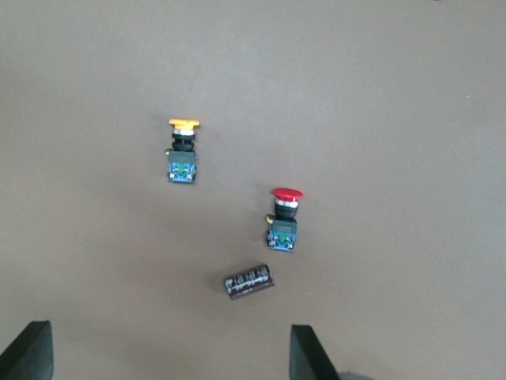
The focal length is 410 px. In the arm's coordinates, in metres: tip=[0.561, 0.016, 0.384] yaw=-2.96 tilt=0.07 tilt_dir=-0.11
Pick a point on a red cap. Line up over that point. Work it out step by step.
Red cap: at (285, 194)
Spot straight below the gripper: (209, 202)
Error right in the image ≈ 0.096 m
Error up in the image ≈ 0.014 m
Image right, in the arm's axes = (cos(yaw), sin(yaw)) = (cos(-2.96), sin(-2.96)) = (-0.984, -0.181)
Image up, in the arm's axes = (-sin(yaw), cos(yaw)) = (0.181, -0.984)
Move = error right * image right + error up * image up = 0.096 * (-0.984, -0.181) + 0.014 * (0.181, -0.984) = (-0.092, -0.031) m
Target = tip + move = (0.561, 0.016) + (-0.092, -0.031) = (0.469, -0.015) m
Length of the move = sqrt((-0.092)^2 + (-0.031)^2) = 0.097 m
Lined up before moving (within 0.02 m)? 0.097 >= 0.02, so no
